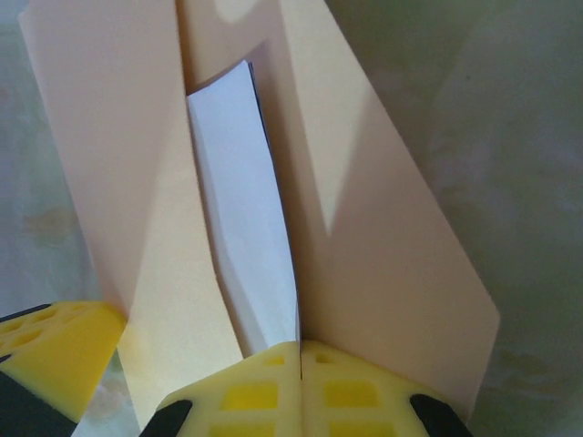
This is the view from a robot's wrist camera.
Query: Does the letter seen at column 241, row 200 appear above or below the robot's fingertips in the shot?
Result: Above.
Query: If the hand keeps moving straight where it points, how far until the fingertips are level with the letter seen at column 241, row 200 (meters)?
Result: About 0.017m.
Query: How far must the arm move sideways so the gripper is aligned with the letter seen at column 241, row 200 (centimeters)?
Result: Left by 1.5cm.
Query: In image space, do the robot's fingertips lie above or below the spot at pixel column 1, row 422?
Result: Above.
